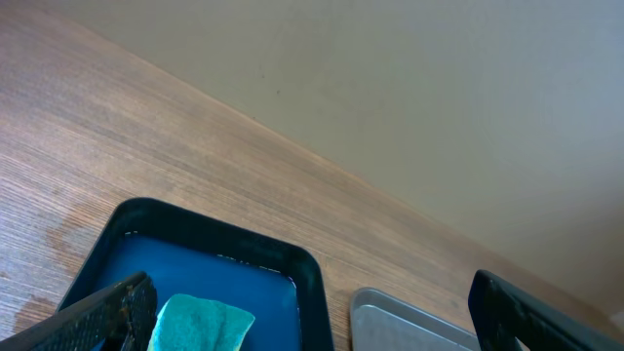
The end effector points straight at the green sponge seen at x=200, y=325 after shifting 7.6 centimetres to the left and 11.3 centimetres down.
To bring the tool in line with the tray seen at x=209, y=259, nudge it left.
The remaining forward travel before the fingers are even with the tray seen at x=209, y=259 is 15.8 centimetres.
